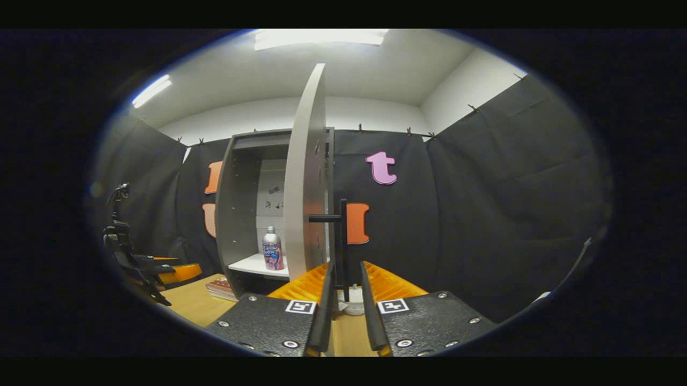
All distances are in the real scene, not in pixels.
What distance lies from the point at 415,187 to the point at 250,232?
3.276ft

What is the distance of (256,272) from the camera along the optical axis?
497 mm

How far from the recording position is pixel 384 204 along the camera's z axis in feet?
3.08

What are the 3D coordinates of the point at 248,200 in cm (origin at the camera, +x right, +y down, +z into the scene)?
(-47.1, -3.2, 70.2)

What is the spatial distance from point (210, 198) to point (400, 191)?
131.1cm

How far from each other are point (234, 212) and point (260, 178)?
0.34 meters

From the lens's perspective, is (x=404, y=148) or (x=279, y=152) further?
(x=404, y=148)

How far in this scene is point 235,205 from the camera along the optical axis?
572 millimetres

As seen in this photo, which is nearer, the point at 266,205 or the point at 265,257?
the point at 265,257

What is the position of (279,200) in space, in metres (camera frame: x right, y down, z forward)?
(-0.343, -0.035, 0.827)

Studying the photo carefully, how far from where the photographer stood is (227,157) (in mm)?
476

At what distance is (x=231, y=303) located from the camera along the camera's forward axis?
453 millimetres

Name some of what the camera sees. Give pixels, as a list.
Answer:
- black bar handle (342,241)

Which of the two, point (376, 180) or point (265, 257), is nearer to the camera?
point (265, 257)

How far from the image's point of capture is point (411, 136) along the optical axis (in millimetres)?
1027

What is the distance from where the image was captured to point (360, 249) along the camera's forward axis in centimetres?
89.5

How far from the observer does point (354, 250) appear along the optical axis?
2.932 ft

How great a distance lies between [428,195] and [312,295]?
40.68 inches
